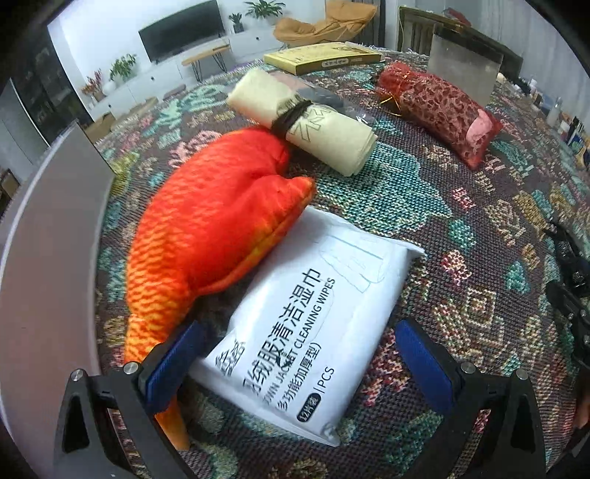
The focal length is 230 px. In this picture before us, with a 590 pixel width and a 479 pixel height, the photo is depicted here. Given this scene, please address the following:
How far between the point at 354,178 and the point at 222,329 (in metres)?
0.132

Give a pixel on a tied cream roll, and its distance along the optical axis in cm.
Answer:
[313, 122], 12.7 cm

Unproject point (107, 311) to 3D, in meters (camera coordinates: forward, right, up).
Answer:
(0.126, -0.148, -0.046)

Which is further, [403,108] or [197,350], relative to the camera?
[403,108]

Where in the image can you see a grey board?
(44,258)

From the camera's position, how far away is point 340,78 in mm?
248

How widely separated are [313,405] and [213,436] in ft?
0.218

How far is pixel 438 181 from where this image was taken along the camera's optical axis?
0.148m

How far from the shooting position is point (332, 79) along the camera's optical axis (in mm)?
247

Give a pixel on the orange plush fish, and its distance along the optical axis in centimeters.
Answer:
(218, 228), 8.6 centimeters

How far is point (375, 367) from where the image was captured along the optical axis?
10.0 centimetres

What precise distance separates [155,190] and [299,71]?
263 mm

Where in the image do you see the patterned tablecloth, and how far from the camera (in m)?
(424, 192), 0.143 m

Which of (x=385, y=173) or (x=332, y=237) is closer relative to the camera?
(x=332, y=237)

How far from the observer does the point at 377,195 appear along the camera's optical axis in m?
0.146

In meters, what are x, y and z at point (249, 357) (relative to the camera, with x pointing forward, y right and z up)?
(0.083, -0.020, -0.042)

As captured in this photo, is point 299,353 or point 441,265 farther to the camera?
point 441,265

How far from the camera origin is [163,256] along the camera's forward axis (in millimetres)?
86

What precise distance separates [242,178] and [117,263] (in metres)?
0.139

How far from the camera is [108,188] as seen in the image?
18.7 cm

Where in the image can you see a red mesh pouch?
(439, 107)

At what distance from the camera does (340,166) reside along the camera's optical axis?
13.8cm
